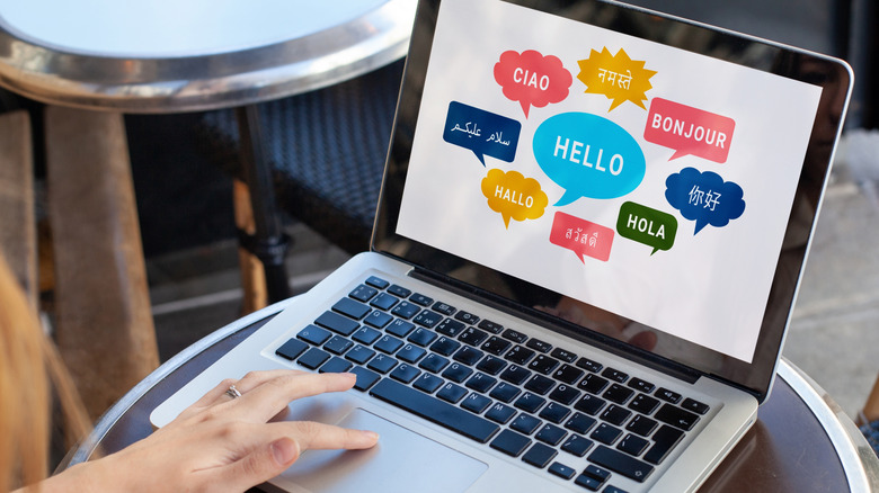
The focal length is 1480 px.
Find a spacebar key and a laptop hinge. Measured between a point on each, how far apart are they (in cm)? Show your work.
Spacebar key: pixel (435, 410), depth ≈ 94.9 cm
Laptop hinge: pixel (560, 325), depth ≈ 101.8 cm
Gap across the image ≈ 10.0 cm
Depth gap = 101.8 − 94.9 = 6.9 cm
Total distance = √(gap across the image² + depth gap²) = √(10.0² + 6.9²) = 12.1 cm
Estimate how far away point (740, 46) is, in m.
0.922
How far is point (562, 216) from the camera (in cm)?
100.6
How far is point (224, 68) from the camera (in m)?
1.281
